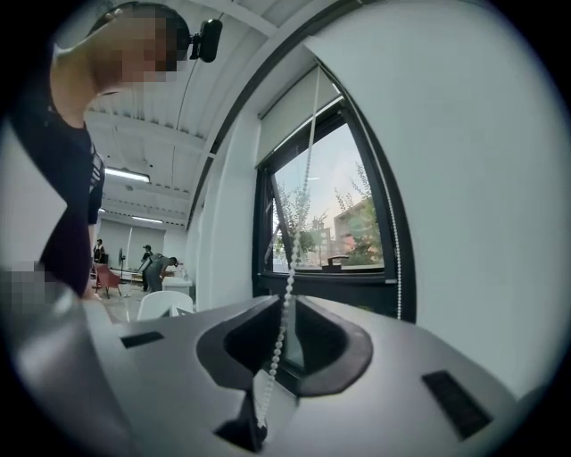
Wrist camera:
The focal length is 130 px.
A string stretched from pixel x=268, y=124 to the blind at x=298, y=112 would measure 0.376 m.
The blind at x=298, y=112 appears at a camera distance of 0.698 m.
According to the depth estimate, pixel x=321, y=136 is 0.666 m from the camera.
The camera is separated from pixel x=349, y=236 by 0.627 m.
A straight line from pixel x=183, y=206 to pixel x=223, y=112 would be 3.416 m long.
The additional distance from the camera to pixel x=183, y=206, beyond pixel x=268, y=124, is 2.496 m.
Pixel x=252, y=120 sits 1.032 m from the camera.
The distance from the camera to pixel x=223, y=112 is 1.132 m.
